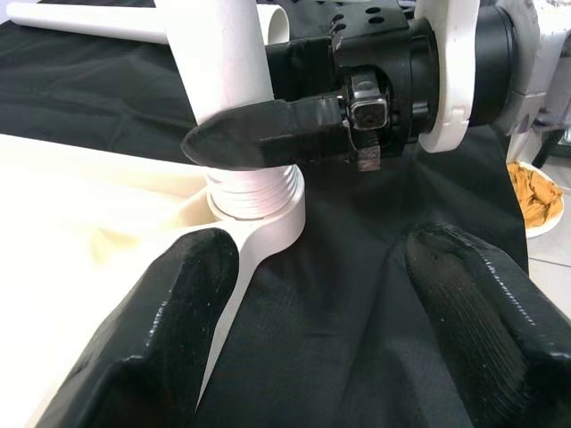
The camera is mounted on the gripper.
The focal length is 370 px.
> Give me the range from the camera to the round socket at pixel 285,228.
191 millimeters
> What's the z-distance of pixel 300,52 from the camera?
160 millimeters
> i need the depth for pixel 243,384
160 millimeters
